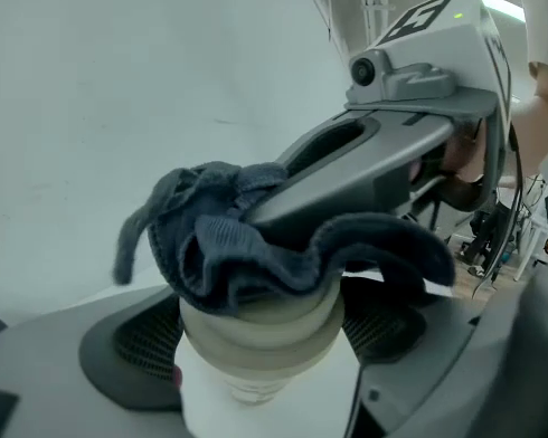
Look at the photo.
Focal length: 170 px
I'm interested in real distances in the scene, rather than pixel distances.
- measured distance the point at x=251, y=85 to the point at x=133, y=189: 48.2 cm
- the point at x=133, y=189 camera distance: 27.4 cm
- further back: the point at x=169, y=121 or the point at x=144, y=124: the point at x=169, y=121
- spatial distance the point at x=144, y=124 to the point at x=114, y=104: 7.3 cm
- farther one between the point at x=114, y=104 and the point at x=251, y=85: the point at x=251, y=85
